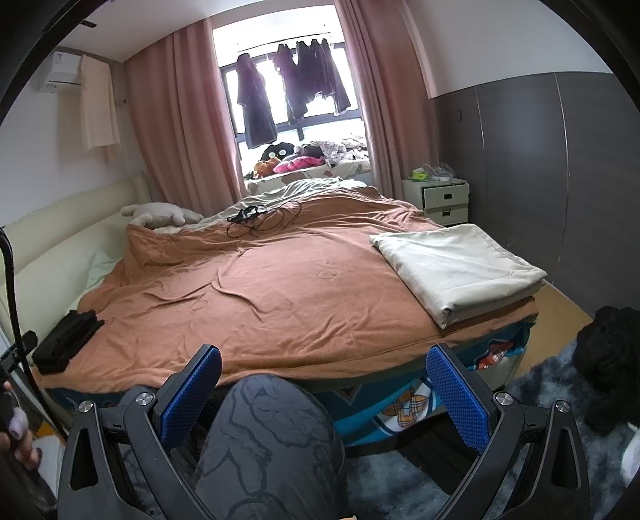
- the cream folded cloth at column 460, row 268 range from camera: 48.5 cm
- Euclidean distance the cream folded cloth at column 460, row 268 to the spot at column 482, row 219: 143.1 cm
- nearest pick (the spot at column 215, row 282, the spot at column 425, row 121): the spot at column 215, row 282
